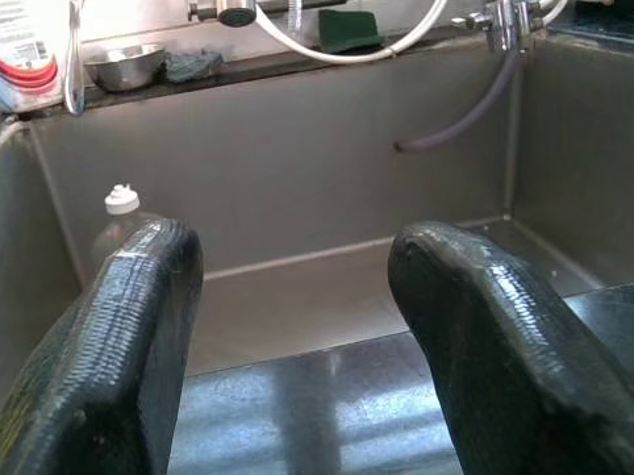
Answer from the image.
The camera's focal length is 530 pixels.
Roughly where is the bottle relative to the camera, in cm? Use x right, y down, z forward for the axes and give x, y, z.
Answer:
(-23.1, -17.1, 46.7)
